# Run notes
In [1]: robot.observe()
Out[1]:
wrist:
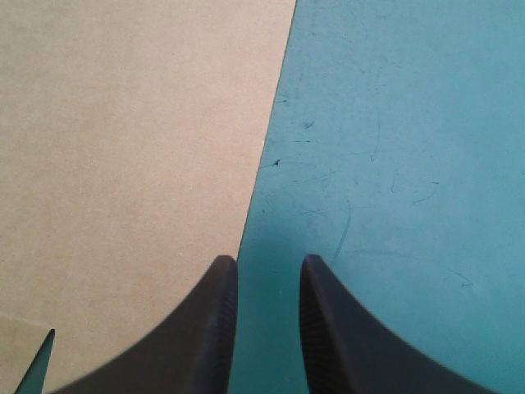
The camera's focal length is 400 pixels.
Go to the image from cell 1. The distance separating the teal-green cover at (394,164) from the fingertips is 0.173m.
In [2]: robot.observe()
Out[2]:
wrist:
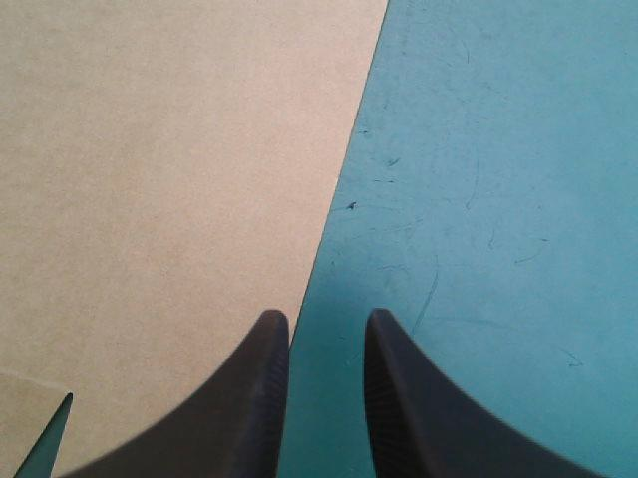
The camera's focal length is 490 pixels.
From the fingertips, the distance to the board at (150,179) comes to 0.181m.
